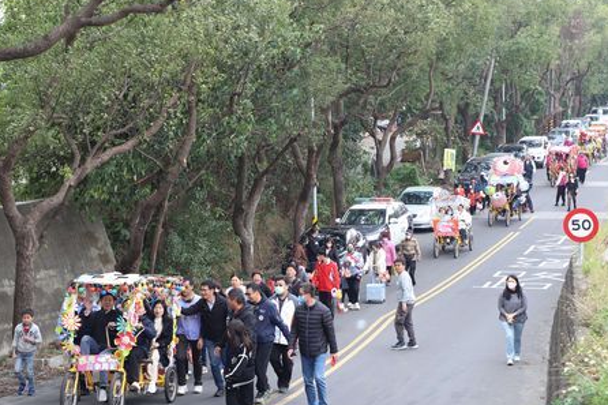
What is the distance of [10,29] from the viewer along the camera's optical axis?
76.4 ft

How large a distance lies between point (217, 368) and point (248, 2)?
9605 mm

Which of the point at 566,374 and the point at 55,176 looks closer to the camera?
the point at 566,374

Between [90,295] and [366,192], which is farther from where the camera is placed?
[366,192]

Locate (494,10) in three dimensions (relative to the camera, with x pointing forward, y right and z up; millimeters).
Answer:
(50521, 8141, 8229)

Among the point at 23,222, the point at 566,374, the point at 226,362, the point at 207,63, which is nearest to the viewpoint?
the point at 566,374

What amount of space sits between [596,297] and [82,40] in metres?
10.5

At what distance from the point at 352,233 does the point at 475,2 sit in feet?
48.4

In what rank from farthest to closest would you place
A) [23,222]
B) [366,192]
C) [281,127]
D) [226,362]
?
1. [366,192]
2. [281,127]
3. [23,222]
4. [226,362]

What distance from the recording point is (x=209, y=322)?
17.9 m

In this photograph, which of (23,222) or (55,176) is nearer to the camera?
(23,222)

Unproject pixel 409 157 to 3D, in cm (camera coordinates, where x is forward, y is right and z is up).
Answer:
(6572, 588, 250)

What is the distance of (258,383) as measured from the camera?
55.7 feet

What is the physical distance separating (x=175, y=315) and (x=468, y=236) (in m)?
20.4

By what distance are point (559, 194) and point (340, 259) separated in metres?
21.1

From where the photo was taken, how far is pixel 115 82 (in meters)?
22.1

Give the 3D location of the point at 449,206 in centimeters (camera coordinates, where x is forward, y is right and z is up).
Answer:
(3627, 445, -13)

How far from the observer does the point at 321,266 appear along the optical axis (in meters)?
24.2

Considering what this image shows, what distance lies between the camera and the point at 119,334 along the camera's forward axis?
16358 millimetres

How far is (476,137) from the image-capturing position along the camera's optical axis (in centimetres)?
6268

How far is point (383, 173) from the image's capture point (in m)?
48.7

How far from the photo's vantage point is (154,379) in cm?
1698

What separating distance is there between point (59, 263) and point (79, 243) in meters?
1.16
